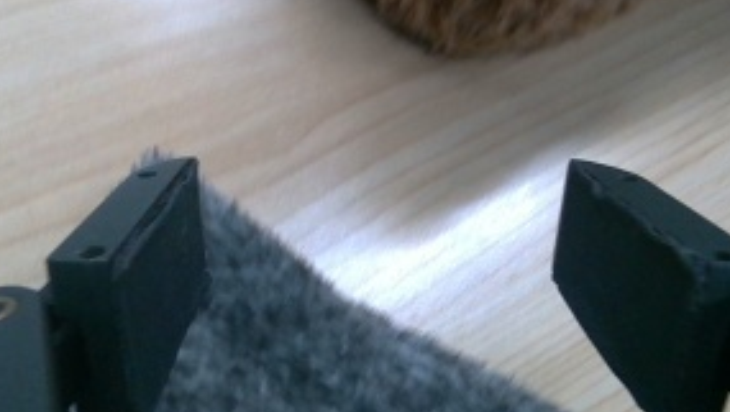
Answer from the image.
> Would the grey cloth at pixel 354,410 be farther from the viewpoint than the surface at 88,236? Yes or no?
yes
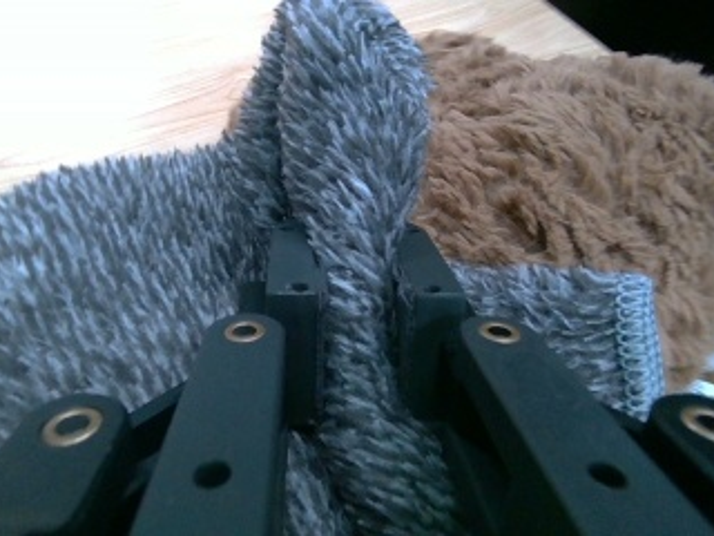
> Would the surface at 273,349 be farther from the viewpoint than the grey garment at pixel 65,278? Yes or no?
no
